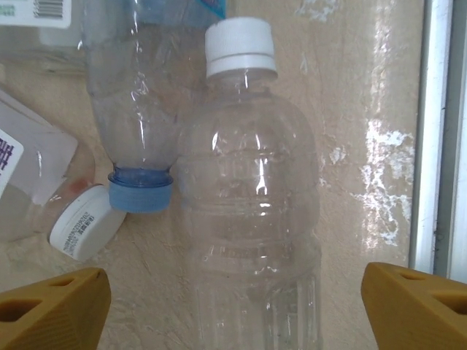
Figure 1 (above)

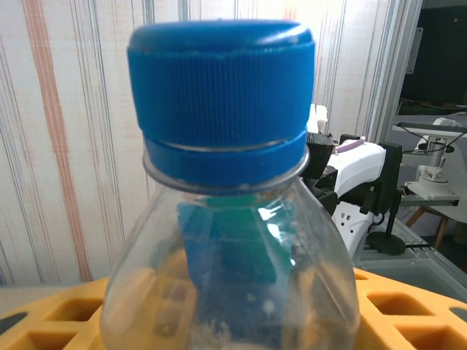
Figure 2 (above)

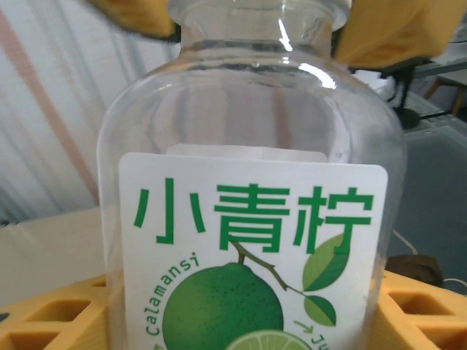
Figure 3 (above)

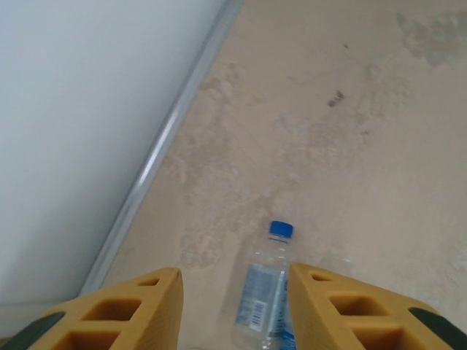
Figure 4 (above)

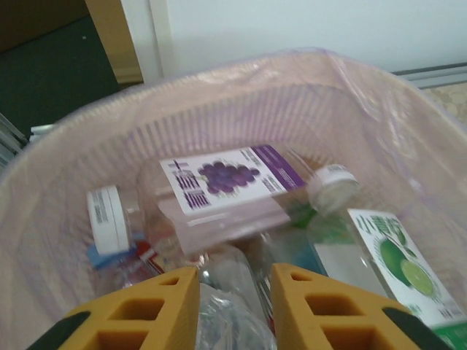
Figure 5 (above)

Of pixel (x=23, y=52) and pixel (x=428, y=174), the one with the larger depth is pixel (x=23, y=52).
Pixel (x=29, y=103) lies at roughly 1336 mm from the camera.
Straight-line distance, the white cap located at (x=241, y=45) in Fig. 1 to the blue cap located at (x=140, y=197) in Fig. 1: 84 mm.
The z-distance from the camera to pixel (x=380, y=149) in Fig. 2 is 419 mm.
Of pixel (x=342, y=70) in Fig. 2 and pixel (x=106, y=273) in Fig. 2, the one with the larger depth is pixel (x=106, y=273) in Fig. 2.
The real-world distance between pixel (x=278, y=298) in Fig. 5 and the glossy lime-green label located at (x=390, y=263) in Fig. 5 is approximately 124 mm.
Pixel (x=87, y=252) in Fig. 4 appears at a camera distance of 597 mm.
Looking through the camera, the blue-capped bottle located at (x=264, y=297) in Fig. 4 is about 345 mm away.
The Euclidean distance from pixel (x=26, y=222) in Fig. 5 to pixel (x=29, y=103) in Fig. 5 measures 1507 mm.
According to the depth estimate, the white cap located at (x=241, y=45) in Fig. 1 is 112 mm from the camera.
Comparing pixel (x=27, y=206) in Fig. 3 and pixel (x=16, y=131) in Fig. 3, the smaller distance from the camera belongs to pixel (x=16, y=131) in Fig. 3.
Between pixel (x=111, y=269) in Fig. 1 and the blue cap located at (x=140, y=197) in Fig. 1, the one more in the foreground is the blue cap located at (x=140, y=197) in Fig. 1.
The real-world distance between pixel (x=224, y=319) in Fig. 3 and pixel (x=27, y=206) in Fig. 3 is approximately 918 mm.
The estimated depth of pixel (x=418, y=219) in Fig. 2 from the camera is 2072 mm.
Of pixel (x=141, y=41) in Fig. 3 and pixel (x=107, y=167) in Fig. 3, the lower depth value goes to pixel (x=107, y=167) in Fig. 3.
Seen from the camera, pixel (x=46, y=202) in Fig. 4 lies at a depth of 492 mm.
